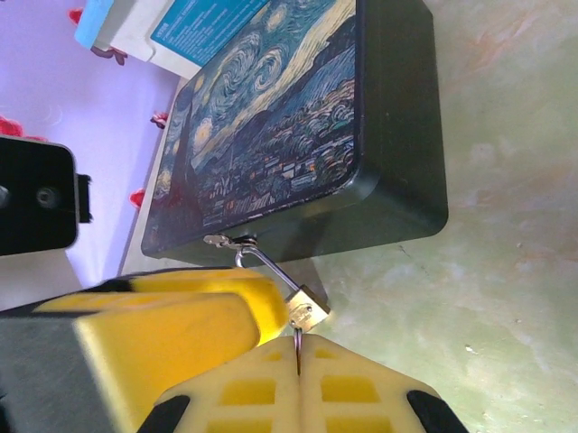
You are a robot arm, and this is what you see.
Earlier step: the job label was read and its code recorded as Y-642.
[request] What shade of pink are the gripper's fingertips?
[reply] They aren't pink; the gripper's fingertips are yellow.
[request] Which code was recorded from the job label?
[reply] Y-642
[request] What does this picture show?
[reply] A yellow-fingered gripper is at a small brass padlock hanging from the latch of a dark box decorated with a swirling night-sky painting, on a mottled pale surface.
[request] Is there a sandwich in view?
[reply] No, there isn't.
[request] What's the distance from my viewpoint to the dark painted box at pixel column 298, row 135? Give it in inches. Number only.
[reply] 7.1
